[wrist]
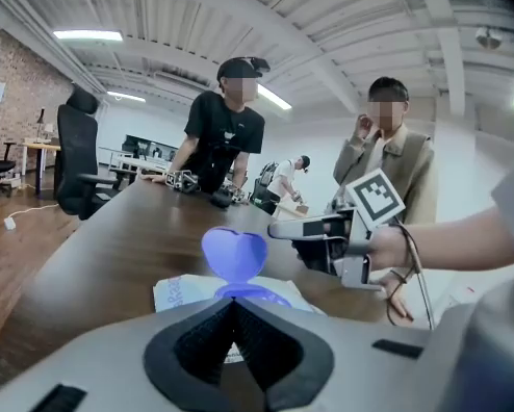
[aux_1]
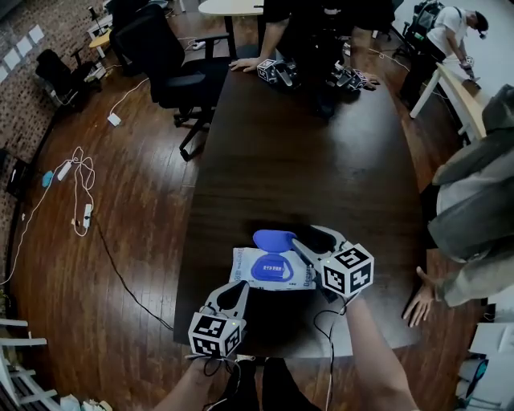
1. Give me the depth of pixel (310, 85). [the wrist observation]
About 248.9 centimetres from the camera.
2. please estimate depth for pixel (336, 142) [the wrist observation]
I'd say 267.1 centimetres.
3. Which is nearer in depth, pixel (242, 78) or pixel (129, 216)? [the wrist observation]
Pixel (129, 216) is closest.
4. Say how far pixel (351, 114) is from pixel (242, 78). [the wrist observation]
Close to 268.2 centimetres.
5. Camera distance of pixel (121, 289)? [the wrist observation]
It's about 12.9 centimetres away.
